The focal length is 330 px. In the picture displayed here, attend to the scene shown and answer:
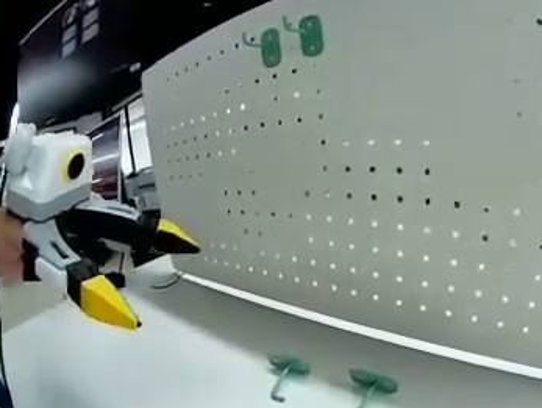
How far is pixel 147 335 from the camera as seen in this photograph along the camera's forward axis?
39.0 cm

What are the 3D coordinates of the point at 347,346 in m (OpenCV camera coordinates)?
(0.080, 0.148, 0.316)

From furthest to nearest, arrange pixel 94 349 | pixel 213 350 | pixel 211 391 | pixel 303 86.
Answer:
pixel 94 349 → pixel 213 350 → pixel 303 86 → pixel 211 391

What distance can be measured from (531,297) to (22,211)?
1.420 ft

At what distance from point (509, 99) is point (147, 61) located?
66.0cm

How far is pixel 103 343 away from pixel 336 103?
0.407 metres

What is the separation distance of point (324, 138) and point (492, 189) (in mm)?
163

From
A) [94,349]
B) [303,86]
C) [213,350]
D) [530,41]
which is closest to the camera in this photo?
[530,41]

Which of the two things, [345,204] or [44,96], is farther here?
[44,96]

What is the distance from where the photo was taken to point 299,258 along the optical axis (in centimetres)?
37.3

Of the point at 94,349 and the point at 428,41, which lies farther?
the point at 94,349

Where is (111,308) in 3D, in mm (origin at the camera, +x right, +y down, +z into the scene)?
(-110, 66, 199)

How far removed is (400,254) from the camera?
0.288 metres

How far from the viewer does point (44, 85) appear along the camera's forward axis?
77.0 centimetres

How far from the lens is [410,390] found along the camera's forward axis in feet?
0.769

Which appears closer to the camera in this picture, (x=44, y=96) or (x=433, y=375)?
(x=433, y=375)

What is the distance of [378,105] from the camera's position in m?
0.271

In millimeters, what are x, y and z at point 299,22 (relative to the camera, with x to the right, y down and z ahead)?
(24, -188, 302)

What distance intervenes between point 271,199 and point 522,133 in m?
0.270

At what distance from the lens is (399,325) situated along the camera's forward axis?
0.301 m

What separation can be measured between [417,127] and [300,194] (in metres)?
0.144

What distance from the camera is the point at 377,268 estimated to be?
1.005ft

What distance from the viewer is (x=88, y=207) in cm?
28.1
